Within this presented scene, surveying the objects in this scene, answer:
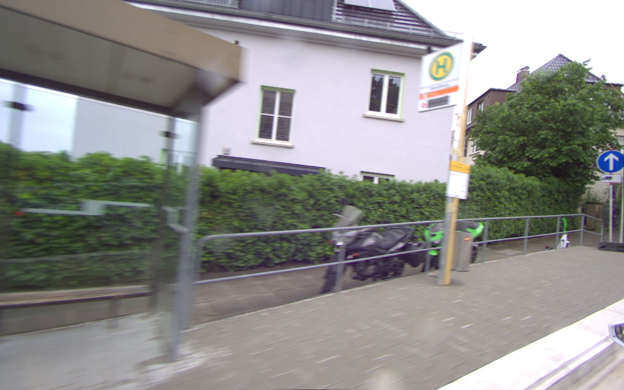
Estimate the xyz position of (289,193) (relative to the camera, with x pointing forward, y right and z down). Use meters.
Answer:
(6.64, -0.52, -0.08)

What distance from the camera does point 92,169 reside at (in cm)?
502

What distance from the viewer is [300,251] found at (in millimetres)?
6909

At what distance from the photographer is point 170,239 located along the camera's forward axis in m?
5.70

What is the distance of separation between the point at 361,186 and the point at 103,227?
5190 mm

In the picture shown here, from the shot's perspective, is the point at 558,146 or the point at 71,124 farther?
the point at 558,146

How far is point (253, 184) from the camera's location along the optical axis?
6201mm

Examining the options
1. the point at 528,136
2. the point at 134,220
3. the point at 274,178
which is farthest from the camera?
the point at 528,136

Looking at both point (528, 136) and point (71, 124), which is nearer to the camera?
point (71, 124)

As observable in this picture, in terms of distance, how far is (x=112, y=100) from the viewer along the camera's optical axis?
3413 mm

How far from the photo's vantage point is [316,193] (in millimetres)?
6969

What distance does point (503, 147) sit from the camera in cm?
1530

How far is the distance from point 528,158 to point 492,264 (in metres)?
11.5

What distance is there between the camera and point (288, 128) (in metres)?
11.7

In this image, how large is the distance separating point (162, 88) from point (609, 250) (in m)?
10.2

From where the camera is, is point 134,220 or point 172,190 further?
point 172,190

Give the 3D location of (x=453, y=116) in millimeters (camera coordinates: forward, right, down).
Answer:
(4649, 2028, -1135)

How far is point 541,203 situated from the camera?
13628 mm

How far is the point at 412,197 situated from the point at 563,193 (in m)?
10.8

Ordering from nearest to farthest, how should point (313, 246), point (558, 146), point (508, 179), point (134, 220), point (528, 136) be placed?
point (134, 220) < point (313, 246) < point (508, 179) < point (558, 146) < point (528, 136)

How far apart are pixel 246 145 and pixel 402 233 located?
5.60 meters

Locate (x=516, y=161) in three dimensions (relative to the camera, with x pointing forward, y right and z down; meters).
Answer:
(14.59, 9.23, -1.58)

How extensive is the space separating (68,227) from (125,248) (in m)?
0.82
